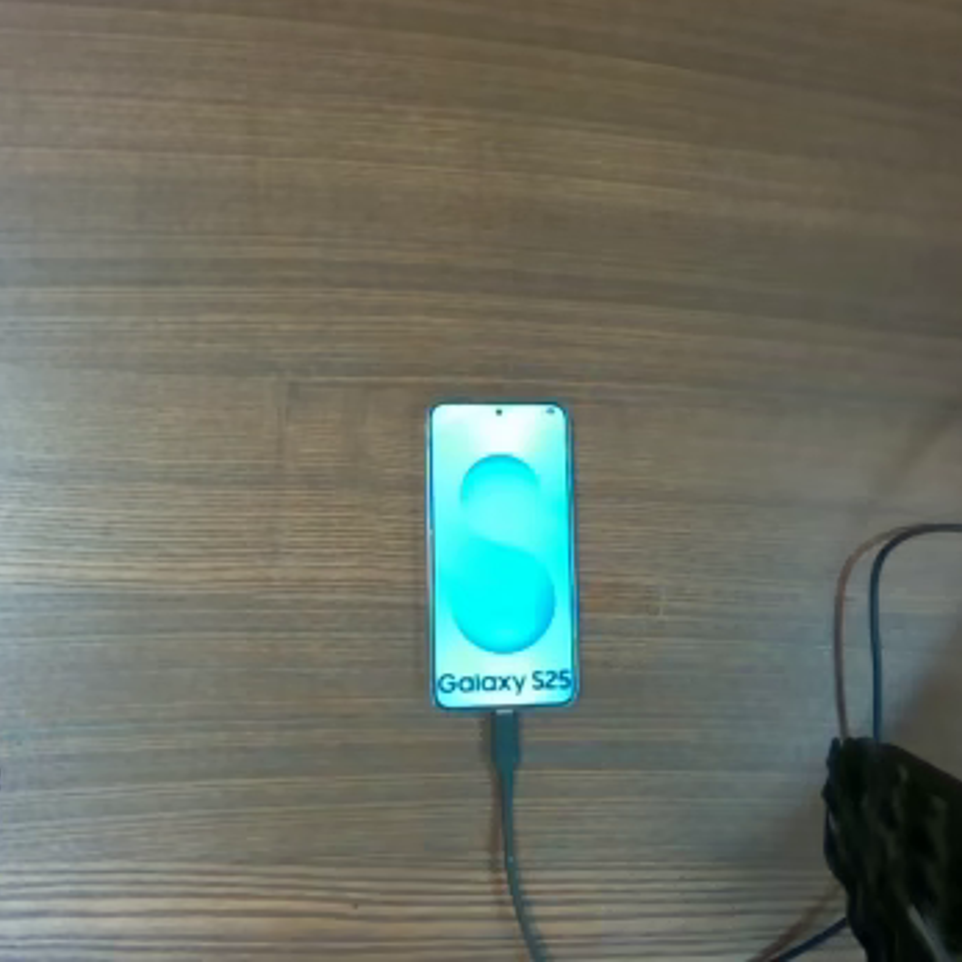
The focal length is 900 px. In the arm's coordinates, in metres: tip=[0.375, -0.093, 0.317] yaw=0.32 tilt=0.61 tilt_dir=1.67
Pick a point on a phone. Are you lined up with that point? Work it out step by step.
Phone: pixel (500, 444)
Where the gripper would land if lowered vertically: (312, 633)
Error right in the image ≈ 0.087 m
Error up in the image ≈ 0.091 m
Image right, in the arm's axes = (cos(yaw), sin(yaw)) = (cos(0.32), sin(0.32)) = (0.949, 0.315)
Image up, in the arm's axes = (-sin(yaw), cos(yaw)) = (-0.315, 0.949)
Move = error right × image right + error up × image up = 0.087 × (0.949, 0.315) + 0.091 × (-0.315, 0.949) = (0.054, 0.114) m
Goal = tip + move = (0.375, -0.093) + (0.054, 0.114) = (0.429, 0.021) m
Length of the move = √(0.054² + 0.114²) = 0.126 m
Lined up (within 0.02 m)? 0.126 ≥ 0.02, so no
